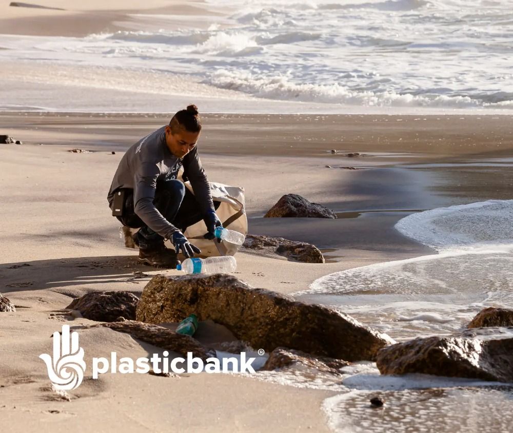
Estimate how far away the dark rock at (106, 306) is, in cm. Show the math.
Edges: (66, 307), (136, 307)
Real size ≈ 36.1 cm
Size in the image = 136 - 66 = 70 px
Focal length ≈ 1620 px
Distance from the camera = focal length * real size / size in the image = 1620 * 36.1 / 70 = 835.5 cm
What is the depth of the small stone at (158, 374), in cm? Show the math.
Edges: (148, 372), (169, 375)
Real size ≈ 8.2 cm
Size in the image = sqrt((169 - 148)^2 + (375 - 372)^2) = 21 px
Distance from the camera = focal length * real size / size in the image = 1620 * 8.2 / 21 = 632.6 cm
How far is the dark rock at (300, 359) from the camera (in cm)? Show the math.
Edges: (267, 359), (348, 363)
Real size ≈ 34.5 cm
Size in the image = sqrt((348 - 267)^2 + (363 - 359)^2) = 81 px
Distance from the camera = focal length * real size / size in the image = 1620 * 34.5 / 81 = 690.0 cm
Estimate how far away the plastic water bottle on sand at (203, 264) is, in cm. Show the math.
Edges: (176, 266), (236, 264)
Real size ≈ 38.4 cm
Size in the image = sqrt((236 - 176)^2 + (266 - 264)^2) = 60 px
Distance from the camera = focal length * real size / size in the image = 1620 * 38.4 / 60 = 1036.8 cm
